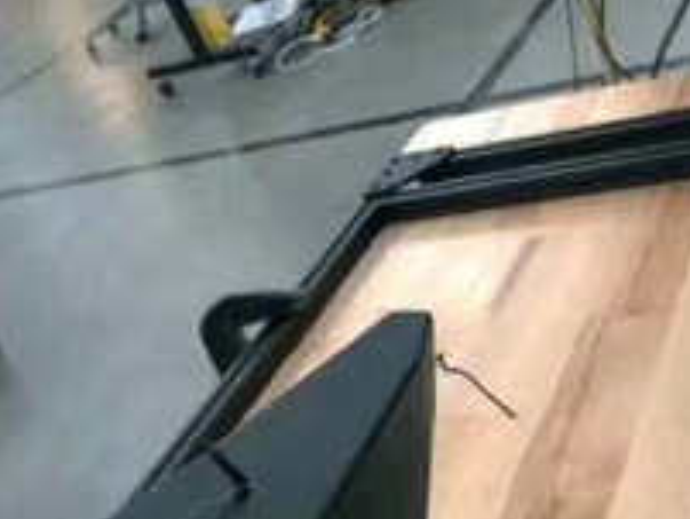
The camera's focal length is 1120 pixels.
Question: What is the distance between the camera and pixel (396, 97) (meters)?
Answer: 3.91 m

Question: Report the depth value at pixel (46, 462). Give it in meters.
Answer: 2.72 m

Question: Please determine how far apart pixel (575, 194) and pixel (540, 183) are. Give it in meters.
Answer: 0.03 m

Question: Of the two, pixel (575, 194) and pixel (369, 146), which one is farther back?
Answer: Pixel (369, 146)

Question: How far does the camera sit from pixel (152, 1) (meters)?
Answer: 5.78 m

